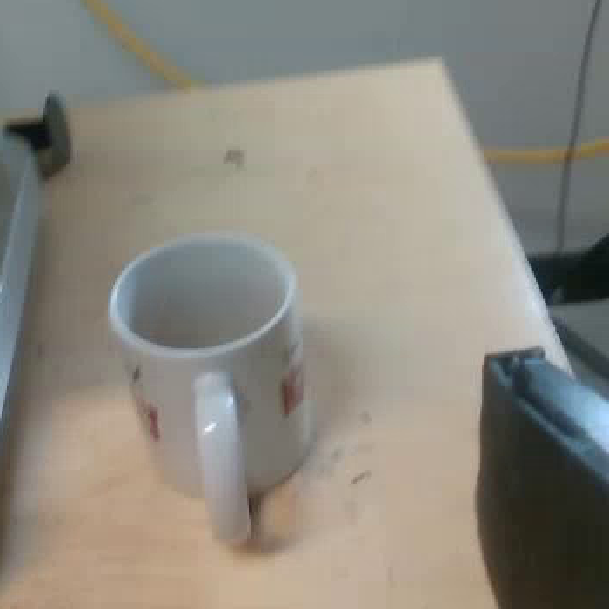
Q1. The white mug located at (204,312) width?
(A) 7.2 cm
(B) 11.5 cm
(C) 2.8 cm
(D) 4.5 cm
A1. A

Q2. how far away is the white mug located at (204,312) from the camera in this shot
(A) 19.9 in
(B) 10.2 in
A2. A

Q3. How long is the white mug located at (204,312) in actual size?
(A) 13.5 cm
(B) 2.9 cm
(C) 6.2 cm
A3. A

